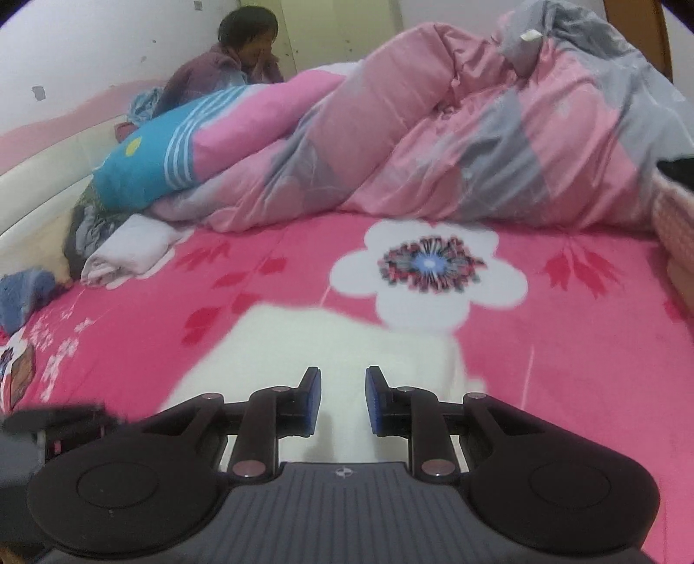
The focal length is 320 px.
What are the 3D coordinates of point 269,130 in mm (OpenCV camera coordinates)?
(-146, -324, 561)

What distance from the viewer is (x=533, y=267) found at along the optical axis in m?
0.346

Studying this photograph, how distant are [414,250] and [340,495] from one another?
1.292 feet

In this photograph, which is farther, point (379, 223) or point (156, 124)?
point (156, 124)

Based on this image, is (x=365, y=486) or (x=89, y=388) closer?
(x=365, y=486)

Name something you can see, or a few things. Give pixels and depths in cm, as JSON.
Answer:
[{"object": "rolled white cloth", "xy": [130, 256], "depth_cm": 53.9}, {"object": "person", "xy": [234, 61], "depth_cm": 85.7}]

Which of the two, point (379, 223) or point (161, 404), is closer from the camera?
point (161, 404)

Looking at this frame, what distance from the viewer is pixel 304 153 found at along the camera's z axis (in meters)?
0.485

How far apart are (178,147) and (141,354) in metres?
0.455

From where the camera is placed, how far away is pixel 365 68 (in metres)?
0.438

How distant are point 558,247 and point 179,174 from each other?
2.265ft

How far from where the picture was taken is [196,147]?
556 millimetres

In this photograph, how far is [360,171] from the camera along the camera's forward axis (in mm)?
504

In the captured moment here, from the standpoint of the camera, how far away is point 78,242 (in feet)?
2.006

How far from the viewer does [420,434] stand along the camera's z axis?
69 mm

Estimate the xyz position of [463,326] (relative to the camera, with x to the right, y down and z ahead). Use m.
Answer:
(0.113, 0.029, 0.293)

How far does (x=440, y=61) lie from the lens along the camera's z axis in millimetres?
438

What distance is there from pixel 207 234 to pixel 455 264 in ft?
1.591
